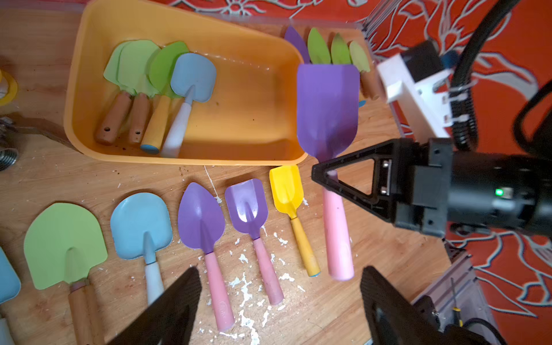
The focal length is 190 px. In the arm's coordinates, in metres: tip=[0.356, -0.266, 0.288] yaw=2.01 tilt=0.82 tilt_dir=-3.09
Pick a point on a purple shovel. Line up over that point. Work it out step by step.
Purple shovel: at (202, 223)
Going straight down, the gripper lands at: (221, 239)
Offset right in the picture ≈ -0.034 m
Offset up in the picture ≈ 0.026 m
Picture right, in the arm's axes = (cos(yaw), sin(yaw)) = (cos(2.01), sin(2.01)) = (-0.425, 0.905)
Picture up, in the arm's axes = (-sin(yaw), cos(yaw)) = (-0.905, -0.425)
Move = offset right × picture right + offset up × picture up = -0.034 × (-0.425, 0.905) + 0.026 × (-0.905, -0.425) = (-0.009, -0.042) m
Target = tip + move = (0.356, -0.266) + (-0.009, -0.042) = (0.347, -0.308) m
Distance to move = √((-0.009)² + (-0.042)²) = 0.043 m
Lined up to begin with (within 0.02 m)? 0.043 ≥ 0.02, so no
